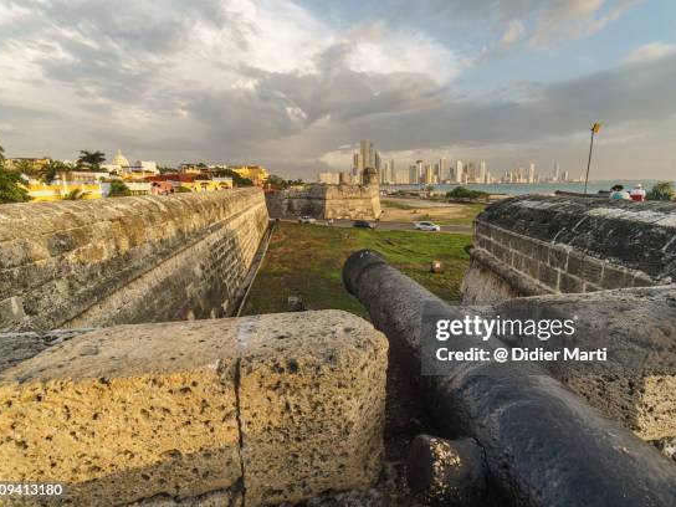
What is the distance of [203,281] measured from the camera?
676cm

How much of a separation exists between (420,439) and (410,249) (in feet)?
57.6

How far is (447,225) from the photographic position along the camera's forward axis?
97.3 ft

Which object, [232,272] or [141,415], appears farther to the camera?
[232,272]

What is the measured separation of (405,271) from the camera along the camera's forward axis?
12.9m

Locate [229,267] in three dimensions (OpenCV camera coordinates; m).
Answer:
(-3.02, 0.40, 9.26)

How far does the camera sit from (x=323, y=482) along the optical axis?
1.18 metres

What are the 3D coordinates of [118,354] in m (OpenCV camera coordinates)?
(-0.77, 0.36, 1.18)

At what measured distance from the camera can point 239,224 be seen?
38.5 feet

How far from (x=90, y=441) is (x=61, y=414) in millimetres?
125

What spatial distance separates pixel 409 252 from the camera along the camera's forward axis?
56.3 ft

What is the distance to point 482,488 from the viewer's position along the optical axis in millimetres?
997

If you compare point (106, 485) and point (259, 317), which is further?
point (259, 317)

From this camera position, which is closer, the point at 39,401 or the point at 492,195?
the point at 39,401

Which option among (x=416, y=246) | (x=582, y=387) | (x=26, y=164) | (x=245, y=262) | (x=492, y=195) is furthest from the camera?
(x=492, y=195)

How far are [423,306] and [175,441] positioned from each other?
145 cm

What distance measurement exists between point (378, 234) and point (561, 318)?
842 inches

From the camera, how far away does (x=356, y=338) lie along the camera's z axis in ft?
3.88

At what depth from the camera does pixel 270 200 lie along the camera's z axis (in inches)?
1424

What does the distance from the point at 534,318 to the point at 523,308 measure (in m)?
0.13

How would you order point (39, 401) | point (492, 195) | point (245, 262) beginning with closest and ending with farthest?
point (39, 401), point (245, 262), point (492, 195)

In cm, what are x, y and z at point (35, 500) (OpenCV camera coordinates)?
(-99, 81, 111)

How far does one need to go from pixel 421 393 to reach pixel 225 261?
8.03 meters
